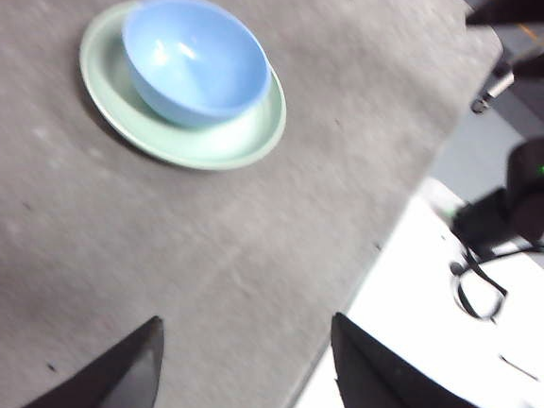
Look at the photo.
To face the blue bowl at pixel column 198, row 65 head-on, the hand should translate 2in left and 3in up.
In the pointing direction, the distance still to close between the jaws and the green plate at pixel column 232, row 144 is 13in.
For the fingertips to be even with the blue bowl at pixel column 198, row 65, the arm must advance 15in.
